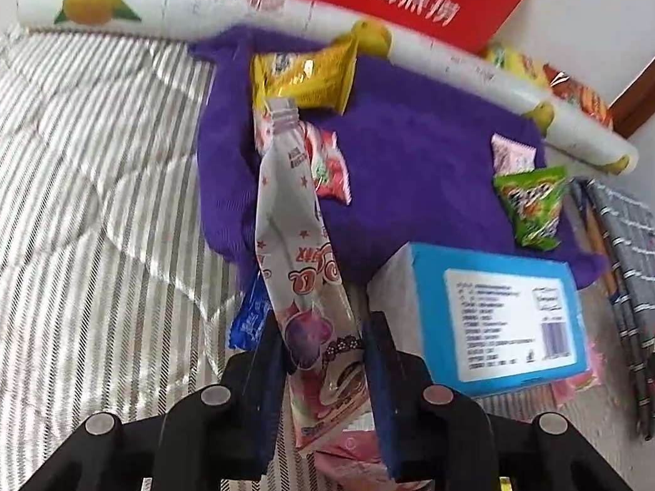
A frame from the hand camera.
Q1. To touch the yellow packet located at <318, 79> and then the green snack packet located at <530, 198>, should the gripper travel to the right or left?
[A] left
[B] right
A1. [B]

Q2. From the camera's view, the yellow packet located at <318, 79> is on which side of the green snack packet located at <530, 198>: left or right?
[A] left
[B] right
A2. [A]

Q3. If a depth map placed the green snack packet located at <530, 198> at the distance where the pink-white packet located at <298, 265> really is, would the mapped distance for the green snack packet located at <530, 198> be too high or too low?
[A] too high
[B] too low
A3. [B]

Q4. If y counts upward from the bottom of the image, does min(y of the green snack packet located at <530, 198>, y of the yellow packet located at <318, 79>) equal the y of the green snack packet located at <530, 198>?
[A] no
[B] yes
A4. [B]

